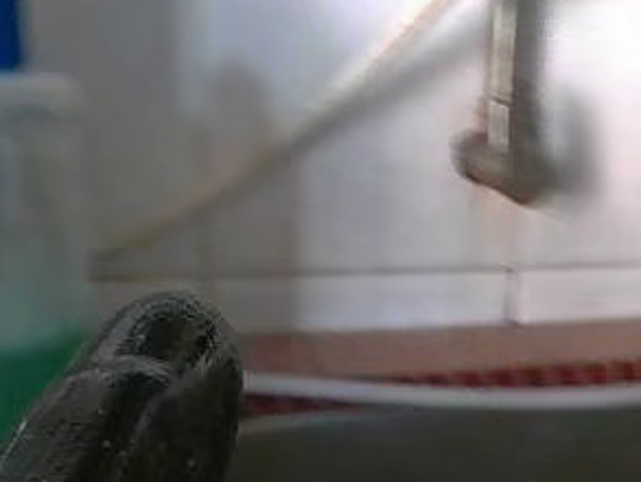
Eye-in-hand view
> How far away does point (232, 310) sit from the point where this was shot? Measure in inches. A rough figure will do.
20 in
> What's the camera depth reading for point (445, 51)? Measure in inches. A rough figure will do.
19 in
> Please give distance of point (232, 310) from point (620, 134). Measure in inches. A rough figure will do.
10 in
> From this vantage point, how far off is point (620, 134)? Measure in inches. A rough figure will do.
20 in
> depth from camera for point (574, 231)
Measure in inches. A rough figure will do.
21 in
